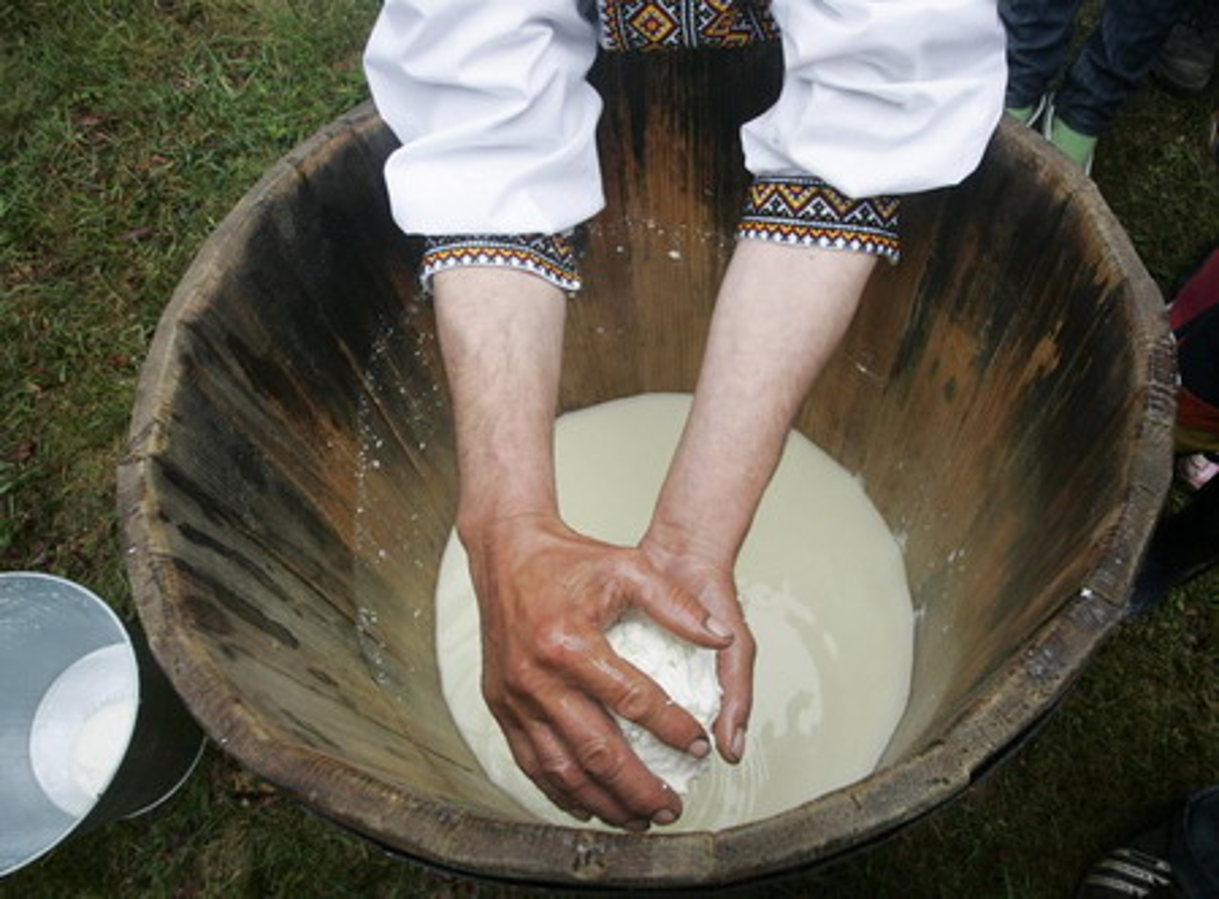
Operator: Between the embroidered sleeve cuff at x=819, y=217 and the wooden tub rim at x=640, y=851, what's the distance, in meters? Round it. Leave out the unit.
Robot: 0.4
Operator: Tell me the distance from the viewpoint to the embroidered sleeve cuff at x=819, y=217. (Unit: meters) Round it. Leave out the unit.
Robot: 1.0
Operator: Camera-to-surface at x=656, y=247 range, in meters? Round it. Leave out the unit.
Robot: 1.3
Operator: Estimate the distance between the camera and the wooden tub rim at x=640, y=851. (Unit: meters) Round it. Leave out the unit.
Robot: 0.8
